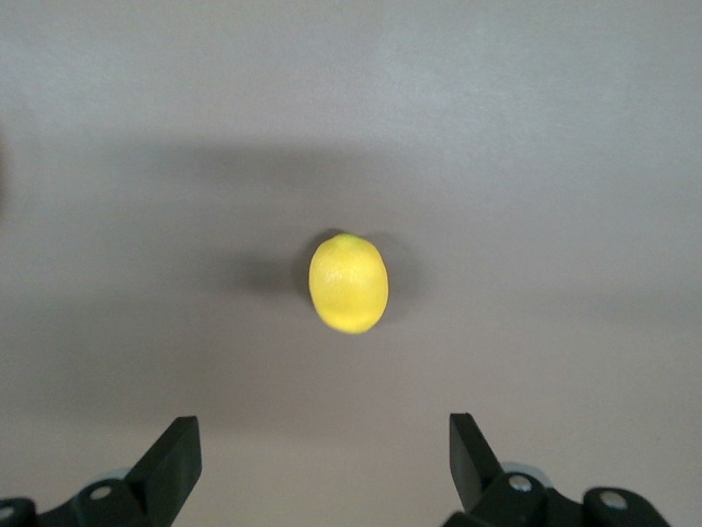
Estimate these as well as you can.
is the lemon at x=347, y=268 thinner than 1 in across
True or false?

False.

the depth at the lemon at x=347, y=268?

It's about 315 mm away.

